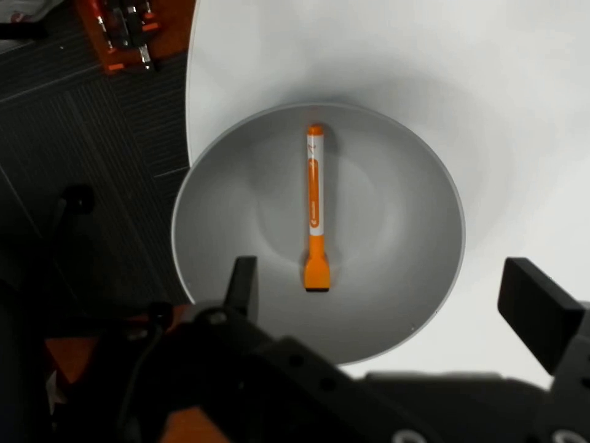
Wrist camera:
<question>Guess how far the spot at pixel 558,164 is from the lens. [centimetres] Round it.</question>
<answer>30 centimetres.</answer>
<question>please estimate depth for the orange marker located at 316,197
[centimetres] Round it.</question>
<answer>31 centimetres.</answer>
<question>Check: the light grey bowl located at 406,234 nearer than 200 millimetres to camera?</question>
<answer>No.</answer>
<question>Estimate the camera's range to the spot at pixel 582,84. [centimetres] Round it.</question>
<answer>28 centimetres.</answer>
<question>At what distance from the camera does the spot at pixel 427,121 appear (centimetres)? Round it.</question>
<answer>30 centimetres.</answer>
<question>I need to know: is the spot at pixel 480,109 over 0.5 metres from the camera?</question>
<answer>No.</answer>
